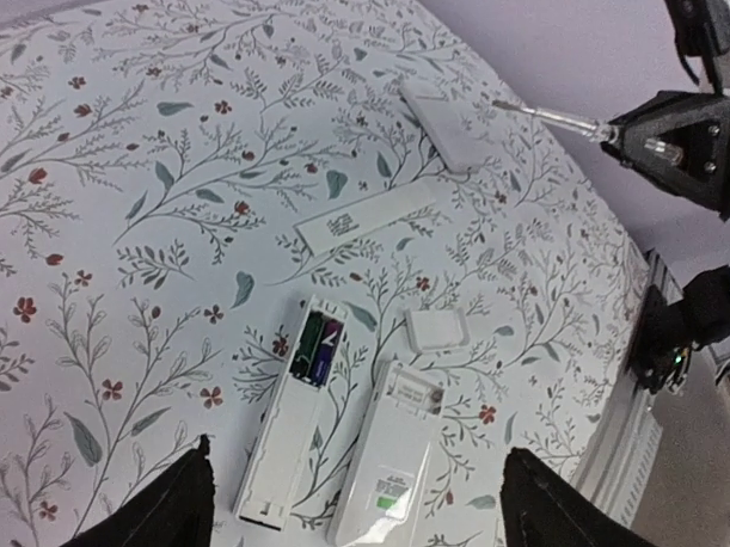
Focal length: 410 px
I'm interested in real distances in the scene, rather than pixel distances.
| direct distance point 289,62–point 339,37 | 10.8 centimeters. |
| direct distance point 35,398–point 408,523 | 24.4 centimeters. |
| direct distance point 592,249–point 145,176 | 53.2 centimeters. |
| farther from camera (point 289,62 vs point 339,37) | Point 339,37. |
